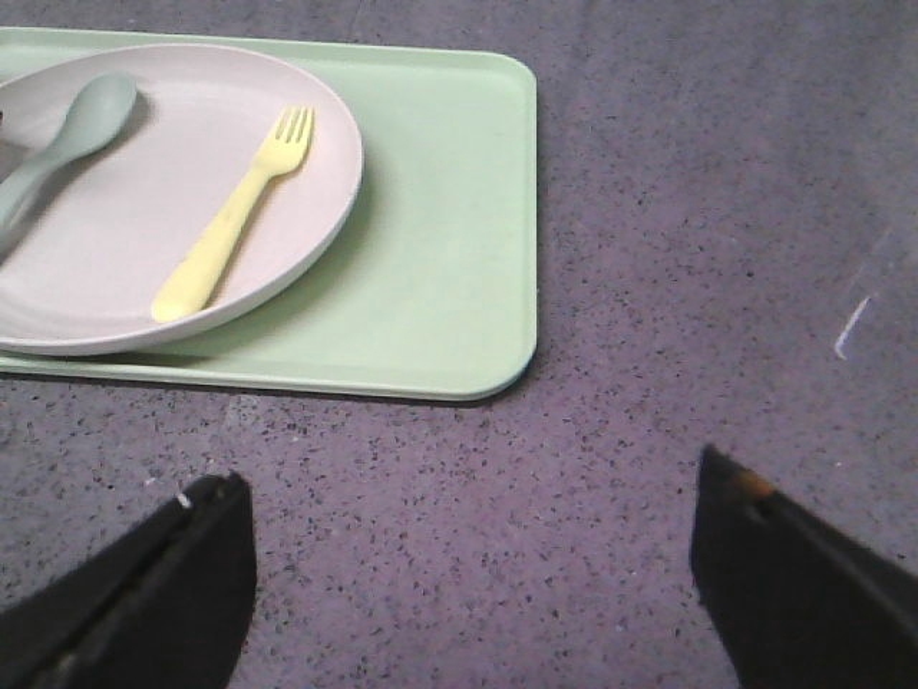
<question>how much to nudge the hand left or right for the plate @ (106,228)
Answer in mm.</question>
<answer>184 mm to the left</answer>
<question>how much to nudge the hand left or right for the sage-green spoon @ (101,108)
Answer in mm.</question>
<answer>214 mm to the left</answer>
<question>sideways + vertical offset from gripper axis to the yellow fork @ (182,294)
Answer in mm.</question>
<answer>129 mm to the left / 29 mm down</answer>
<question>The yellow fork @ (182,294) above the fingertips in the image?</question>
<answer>yes</answer>
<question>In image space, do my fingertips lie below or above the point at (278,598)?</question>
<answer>above</answer>
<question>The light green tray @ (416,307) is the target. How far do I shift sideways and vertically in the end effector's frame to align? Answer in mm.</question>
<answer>23 mm to the left / 37 mm down</answer>
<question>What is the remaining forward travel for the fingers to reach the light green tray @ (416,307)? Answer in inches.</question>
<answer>8.6 in</answer>
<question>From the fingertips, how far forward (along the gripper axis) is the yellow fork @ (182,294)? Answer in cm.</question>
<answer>21.1 cm</answer>
